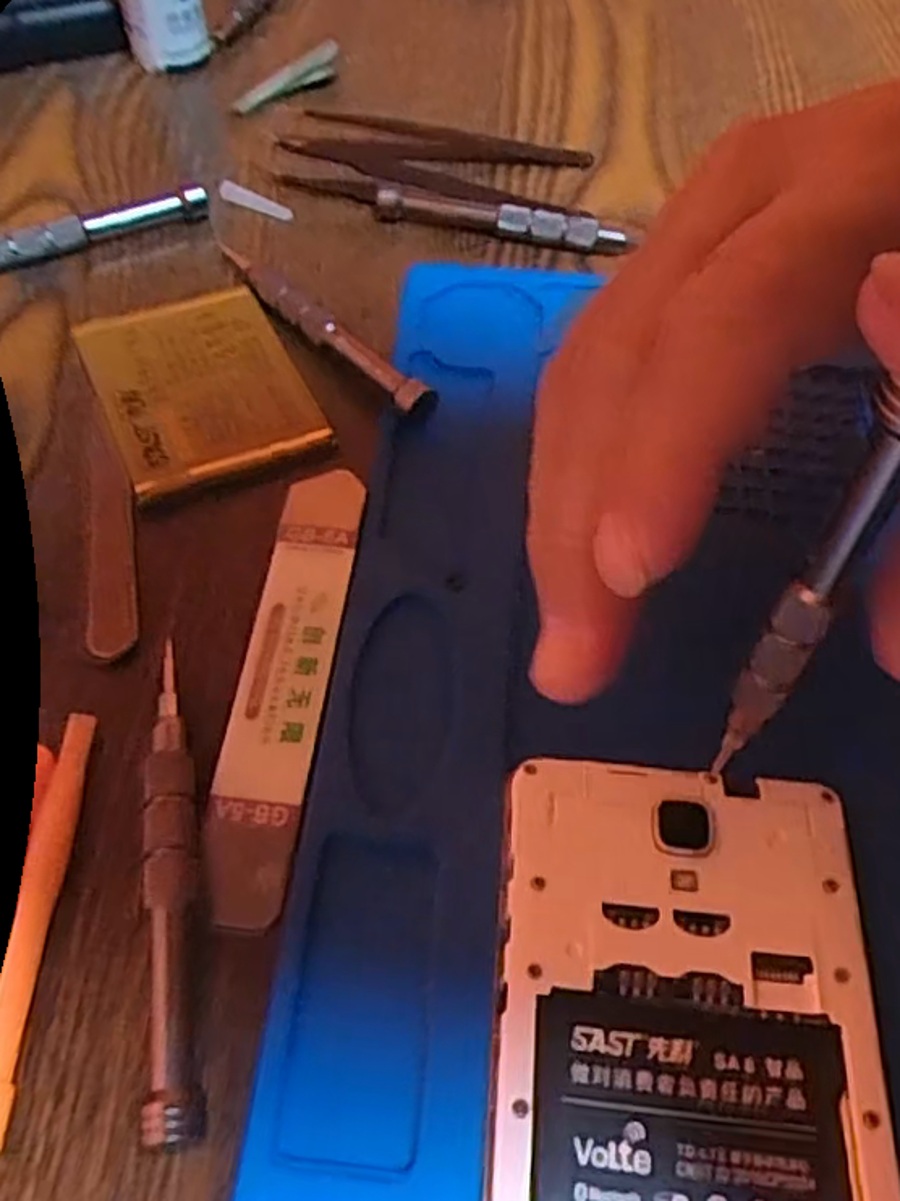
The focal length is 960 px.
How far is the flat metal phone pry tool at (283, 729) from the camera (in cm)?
22.4
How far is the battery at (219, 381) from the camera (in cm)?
27.4
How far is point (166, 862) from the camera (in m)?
0.189
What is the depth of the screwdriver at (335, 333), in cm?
28.7
